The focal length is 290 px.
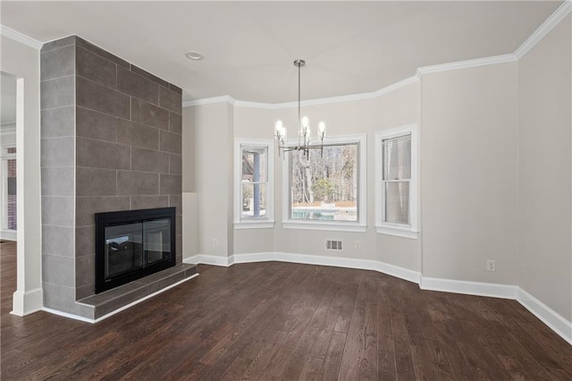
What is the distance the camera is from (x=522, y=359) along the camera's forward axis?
7.41ft

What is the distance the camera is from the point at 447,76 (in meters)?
3.67

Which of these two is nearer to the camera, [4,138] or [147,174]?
[147,174]

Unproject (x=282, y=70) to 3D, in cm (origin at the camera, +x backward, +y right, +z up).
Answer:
(-381, -4, 160)

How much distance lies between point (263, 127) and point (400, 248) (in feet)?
10.1

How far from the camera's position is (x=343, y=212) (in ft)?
16.5

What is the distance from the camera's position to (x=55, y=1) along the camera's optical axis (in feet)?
7.98

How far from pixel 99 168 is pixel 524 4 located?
4.40 m

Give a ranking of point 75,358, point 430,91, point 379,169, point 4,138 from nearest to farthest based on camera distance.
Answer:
1. point 75,358
2. point 430,91
3. point 379,169
4. point 4,138

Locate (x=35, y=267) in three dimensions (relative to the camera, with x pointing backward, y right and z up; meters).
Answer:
(-3.09, -2.70, -0.83)

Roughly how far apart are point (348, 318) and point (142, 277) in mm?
2628

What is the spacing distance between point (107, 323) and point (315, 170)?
367cm

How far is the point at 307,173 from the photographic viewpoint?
17.1 feet

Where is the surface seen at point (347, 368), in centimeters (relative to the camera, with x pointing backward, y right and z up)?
(-216, 46, -133)

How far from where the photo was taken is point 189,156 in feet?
17.1

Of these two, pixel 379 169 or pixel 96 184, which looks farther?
pixel 379 169

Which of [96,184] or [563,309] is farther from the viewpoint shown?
[96,184]

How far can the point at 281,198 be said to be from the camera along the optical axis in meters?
5.26

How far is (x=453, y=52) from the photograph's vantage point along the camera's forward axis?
3.30 m

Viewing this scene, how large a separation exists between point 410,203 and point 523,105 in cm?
171

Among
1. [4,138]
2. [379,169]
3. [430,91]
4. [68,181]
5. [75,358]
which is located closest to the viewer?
[75,358]

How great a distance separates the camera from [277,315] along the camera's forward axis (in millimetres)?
3045

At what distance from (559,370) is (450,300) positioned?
4.19 feet
